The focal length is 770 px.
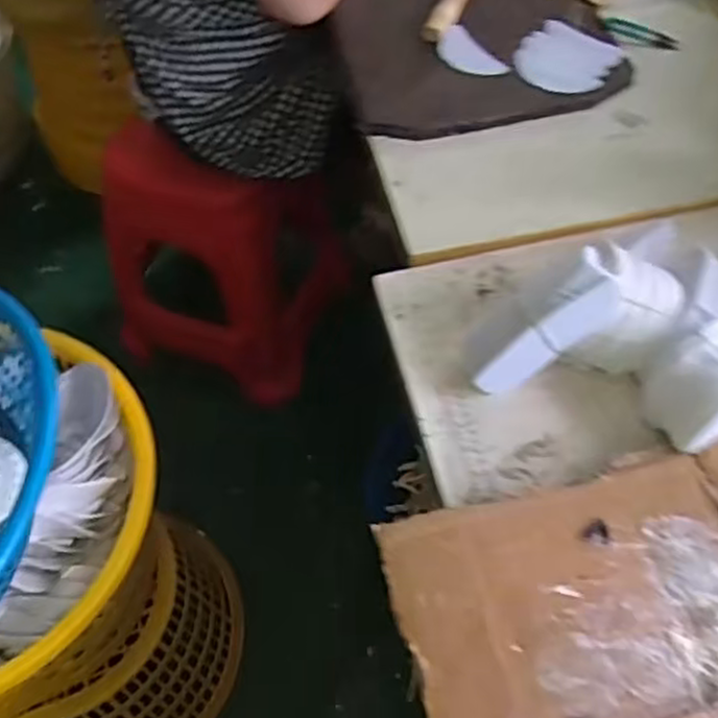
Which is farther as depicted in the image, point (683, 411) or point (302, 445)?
point (302, 445)

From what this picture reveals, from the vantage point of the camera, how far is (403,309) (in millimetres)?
782

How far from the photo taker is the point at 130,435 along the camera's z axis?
0.905 metres

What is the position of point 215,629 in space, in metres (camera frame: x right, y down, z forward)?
(-0.223, 0.420, 1.206)

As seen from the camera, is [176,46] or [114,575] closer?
[114,575]

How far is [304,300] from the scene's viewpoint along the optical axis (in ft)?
4.783

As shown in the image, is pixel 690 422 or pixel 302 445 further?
pixel 302 445

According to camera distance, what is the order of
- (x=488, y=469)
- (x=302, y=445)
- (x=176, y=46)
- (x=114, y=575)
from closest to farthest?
(x=488, y=469) < (x=114, y=575) < (x=176, y=46) < (x=302, y=445)

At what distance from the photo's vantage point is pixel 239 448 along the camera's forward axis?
4.750 feet

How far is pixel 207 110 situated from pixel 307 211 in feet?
1.170

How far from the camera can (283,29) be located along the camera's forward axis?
1.063 metres

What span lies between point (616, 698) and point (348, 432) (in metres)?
0.911

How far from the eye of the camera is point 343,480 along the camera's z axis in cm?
140.9

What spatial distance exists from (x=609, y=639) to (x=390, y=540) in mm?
180

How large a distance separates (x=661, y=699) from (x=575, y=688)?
0.058 m

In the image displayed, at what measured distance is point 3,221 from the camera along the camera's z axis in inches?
67.59

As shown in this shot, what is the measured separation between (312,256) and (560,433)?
829mm

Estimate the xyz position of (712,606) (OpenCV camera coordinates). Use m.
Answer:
(0.264, 0.185, 0.577)

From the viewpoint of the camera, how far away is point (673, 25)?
3.335ft

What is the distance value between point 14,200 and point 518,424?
1503mm

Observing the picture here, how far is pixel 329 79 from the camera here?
111.1 cm

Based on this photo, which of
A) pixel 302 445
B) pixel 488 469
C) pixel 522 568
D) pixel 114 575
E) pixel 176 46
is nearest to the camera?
pixel 522 568

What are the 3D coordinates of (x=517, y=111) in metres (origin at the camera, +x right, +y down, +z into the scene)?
(0.188, -0.294, 0.912)
